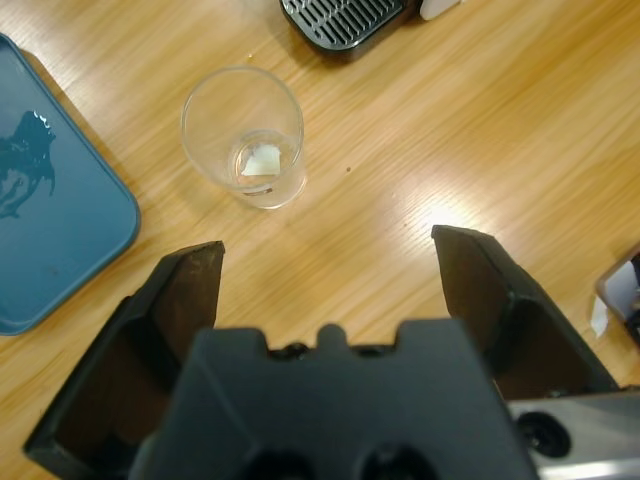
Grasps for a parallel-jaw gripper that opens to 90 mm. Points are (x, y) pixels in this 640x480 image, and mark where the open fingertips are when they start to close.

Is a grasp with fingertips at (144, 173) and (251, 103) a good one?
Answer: No

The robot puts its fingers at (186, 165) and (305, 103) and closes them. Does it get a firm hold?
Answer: Yes

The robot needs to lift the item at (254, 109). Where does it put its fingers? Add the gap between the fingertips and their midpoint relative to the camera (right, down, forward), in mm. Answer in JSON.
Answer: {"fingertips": [[189, 174], [303, 101]], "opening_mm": 90, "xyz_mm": [-53, -81, 198]}

